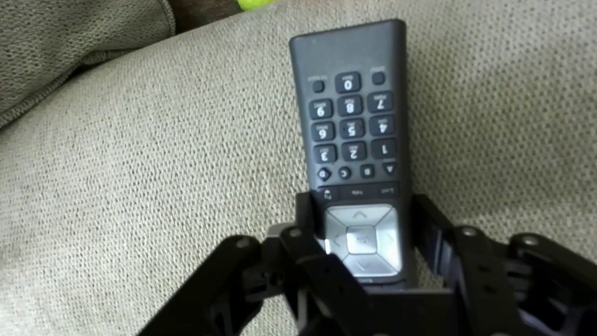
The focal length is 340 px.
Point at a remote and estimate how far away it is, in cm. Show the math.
Pixel: (349, 59)
Edges: (307, 166), (408, 152)
Span in the image = sqrt((408 - 307)**2 + (166 - 152)**2) = 102 px
Real span ~ 4.4 cm
Distance from the camera = focal length * real span / span in the image = 340 * 4.4 / 102 = 14.7 cm
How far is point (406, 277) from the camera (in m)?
0.151
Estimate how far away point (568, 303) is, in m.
0.106
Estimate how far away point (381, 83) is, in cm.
14.2
